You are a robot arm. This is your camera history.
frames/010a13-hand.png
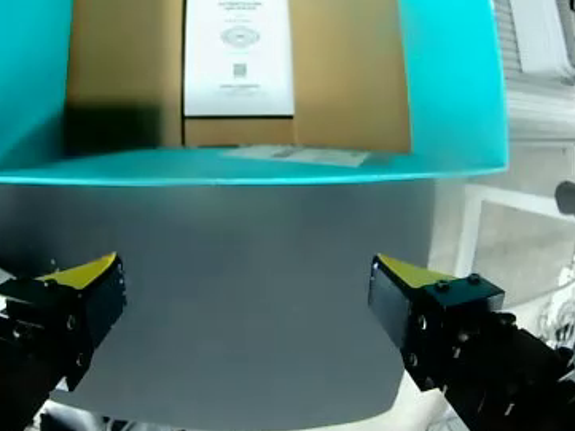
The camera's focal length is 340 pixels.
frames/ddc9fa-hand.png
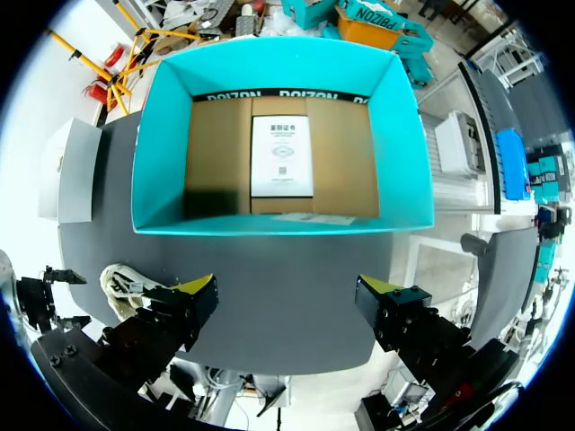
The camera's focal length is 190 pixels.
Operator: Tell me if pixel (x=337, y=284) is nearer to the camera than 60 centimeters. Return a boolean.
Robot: true
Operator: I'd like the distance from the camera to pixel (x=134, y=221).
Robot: 18.9 centimeters
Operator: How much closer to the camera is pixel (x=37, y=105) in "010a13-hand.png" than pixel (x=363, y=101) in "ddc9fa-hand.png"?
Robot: 8.9 centimeters
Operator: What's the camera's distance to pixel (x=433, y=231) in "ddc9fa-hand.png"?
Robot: 101.9 centimeters
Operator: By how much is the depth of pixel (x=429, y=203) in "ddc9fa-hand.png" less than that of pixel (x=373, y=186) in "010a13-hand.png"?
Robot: 16.6 centimeters
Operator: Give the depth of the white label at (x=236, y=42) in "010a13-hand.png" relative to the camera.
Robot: 31.2 centimeters
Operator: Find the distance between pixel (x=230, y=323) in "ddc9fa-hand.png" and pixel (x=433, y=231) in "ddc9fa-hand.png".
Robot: 130.8 centimeters
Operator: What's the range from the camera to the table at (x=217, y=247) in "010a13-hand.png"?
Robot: 35.8 centimeters
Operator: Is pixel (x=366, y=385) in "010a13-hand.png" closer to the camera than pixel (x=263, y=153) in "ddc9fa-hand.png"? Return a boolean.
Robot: false
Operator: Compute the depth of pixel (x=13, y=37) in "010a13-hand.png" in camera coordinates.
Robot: 18.3 centimeters
